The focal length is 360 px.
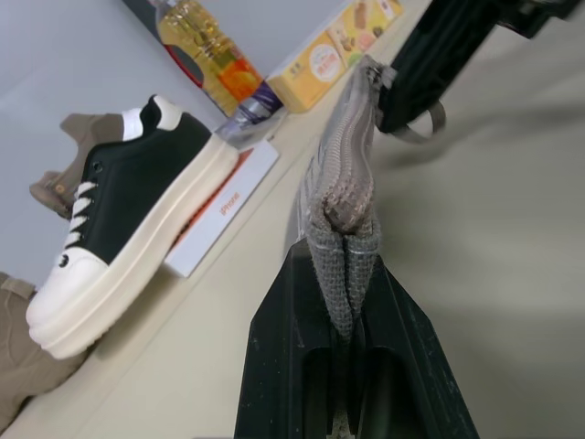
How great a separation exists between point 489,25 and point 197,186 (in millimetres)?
289

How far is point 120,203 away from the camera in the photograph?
1.084 ft

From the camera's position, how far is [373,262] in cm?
6.6

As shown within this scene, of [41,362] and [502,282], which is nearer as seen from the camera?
[502,282]

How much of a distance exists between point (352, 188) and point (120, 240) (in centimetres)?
30.7

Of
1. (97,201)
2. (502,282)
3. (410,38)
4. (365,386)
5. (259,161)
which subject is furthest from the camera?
(259,161)

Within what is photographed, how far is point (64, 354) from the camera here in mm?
307

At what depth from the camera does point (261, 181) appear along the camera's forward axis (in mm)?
398

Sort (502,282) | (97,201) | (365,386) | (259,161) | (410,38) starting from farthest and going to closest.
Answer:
(259,161)
(97,201)
(410,38)
(502,282)
(365,386)

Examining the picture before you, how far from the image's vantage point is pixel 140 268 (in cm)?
32.5

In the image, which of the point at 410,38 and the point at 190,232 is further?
the point at 190,232

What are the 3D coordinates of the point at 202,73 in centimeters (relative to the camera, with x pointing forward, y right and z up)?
(62.6, -15.5, 25.7)

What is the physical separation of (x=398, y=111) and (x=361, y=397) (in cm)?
16.1

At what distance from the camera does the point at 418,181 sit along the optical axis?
205 millimetres

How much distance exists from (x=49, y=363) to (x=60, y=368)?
0.01 m

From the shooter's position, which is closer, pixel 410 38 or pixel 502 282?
pixel 502 282

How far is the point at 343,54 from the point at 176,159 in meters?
0.27

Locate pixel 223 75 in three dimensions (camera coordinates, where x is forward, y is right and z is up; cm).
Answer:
(61.5, -11.6, 24.9)

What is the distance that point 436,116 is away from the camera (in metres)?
0.21

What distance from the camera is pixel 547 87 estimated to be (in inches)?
7.34

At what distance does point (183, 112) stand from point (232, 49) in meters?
0.29

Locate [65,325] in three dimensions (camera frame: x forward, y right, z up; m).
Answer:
(0.300, -0.190, -0.088)

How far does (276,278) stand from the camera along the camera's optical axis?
0.07 meters
